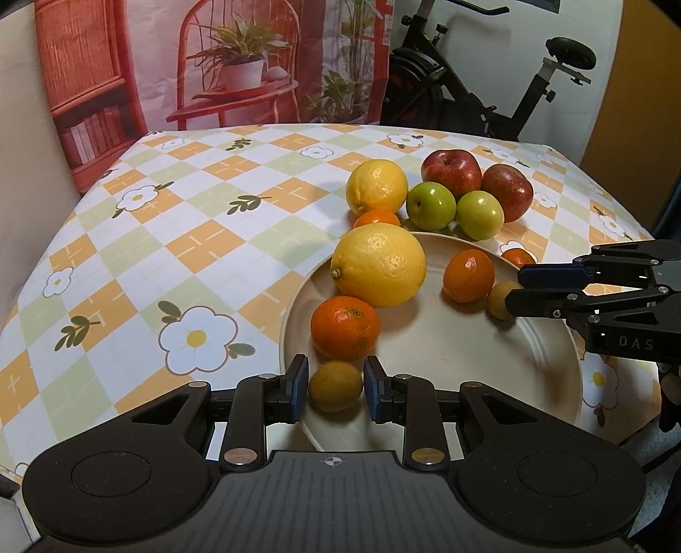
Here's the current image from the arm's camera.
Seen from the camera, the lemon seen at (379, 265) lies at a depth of 18.1 cm.
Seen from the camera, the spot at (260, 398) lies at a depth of 8.9 cm.
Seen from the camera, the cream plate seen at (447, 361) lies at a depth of 19.2 cm.
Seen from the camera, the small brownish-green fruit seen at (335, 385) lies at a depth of 14.4 cm.
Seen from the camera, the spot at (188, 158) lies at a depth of 38.6 cm.
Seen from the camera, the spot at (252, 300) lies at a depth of 22.5 cm.
